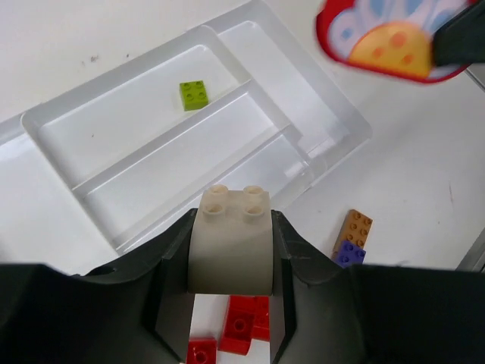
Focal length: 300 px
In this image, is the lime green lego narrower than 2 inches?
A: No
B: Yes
B
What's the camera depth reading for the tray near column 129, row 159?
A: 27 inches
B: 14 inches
B
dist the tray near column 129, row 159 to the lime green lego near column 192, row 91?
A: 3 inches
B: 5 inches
B
